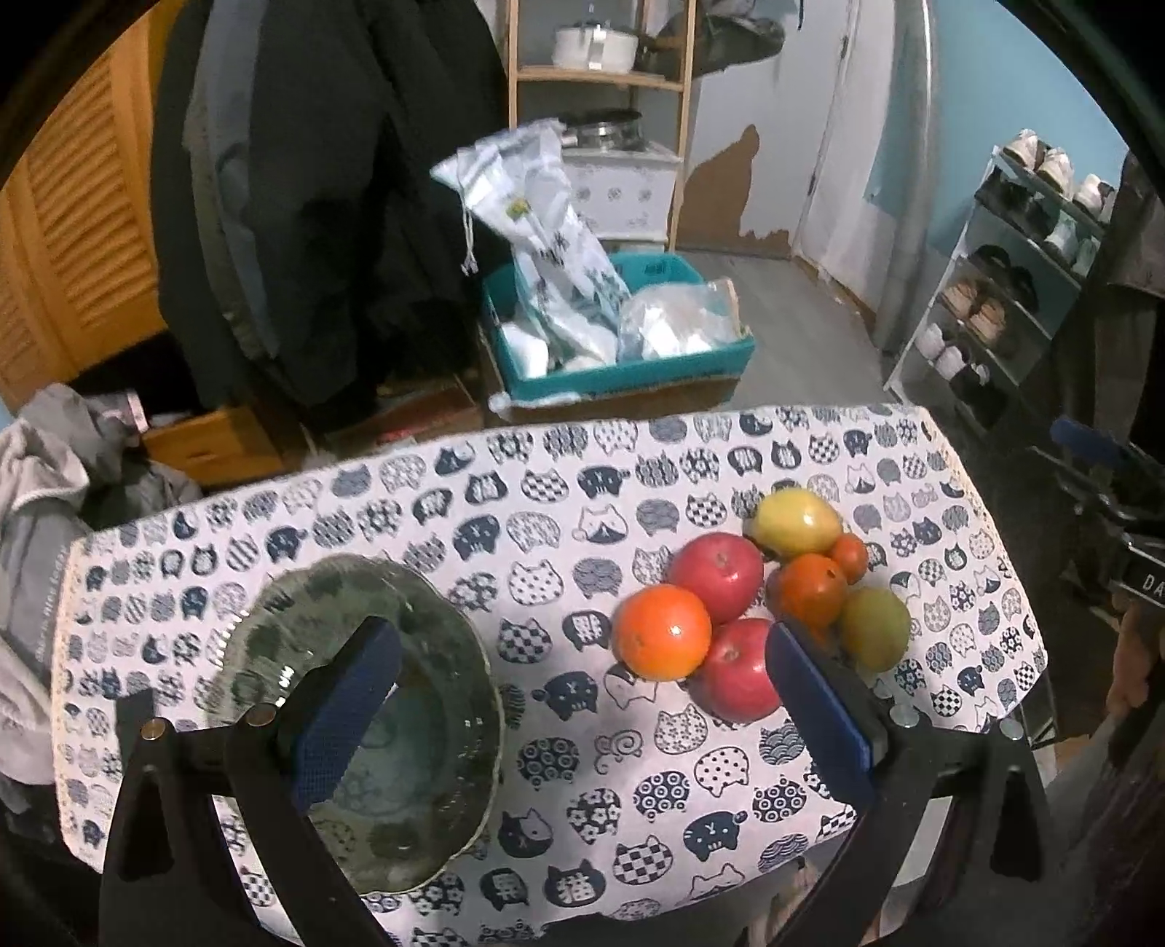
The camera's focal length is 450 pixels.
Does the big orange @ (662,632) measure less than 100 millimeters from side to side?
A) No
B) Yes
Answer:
B
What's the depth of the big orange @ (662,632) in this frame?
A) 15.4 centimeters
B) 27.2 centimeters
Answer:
B
